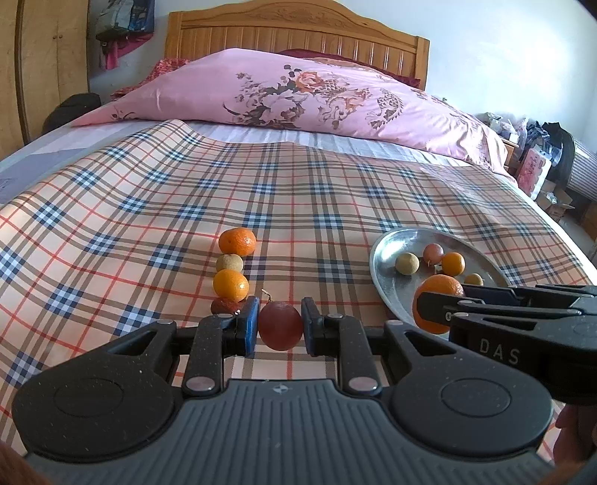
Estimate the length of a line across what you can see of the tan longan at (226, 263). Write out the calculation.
Actual span ~ 3.0 cm
Edge pixels: (216, 263), (243, 263)
Span in pixels = 243 - 216 = 27 px
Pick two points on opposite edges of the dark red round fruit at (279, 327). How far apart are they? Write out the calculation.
Actual span ~ 2.4 cm
Edge pixels: (278, 351), (282, 301)
Span in pixels = sqrt((282 - 278)**2 + (351 - 301)**2) = 50 px
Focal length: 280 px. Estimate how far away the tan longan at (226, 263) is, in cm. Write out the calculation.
Distance from the camera = focal length * actual span / span in pixels = 280 * 3.0 / 27 = 31.1 cm
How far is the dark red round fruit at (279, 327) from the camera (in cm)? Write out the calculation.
Distance from the camera = focal length * actual span / span in pixels = 280 * 2.4 / 50 = 13.4 cm
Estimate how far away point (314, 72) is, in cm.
82.3
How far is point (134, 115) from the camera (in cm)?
78.3
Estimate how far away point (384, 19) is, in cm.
149.9
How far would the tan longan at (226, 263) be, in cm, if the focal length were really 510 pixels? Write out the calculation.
Distance from the camera = focal length * actual span / span in pixels = 510 * 3.0 / 27 = 56.7 cm
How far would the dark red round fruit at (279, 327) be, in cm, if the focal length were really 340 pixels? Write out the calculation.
Distance from the camera = focal length * actual span / span in pixels = 340 * 2.4 / 50 = 16.3 cm
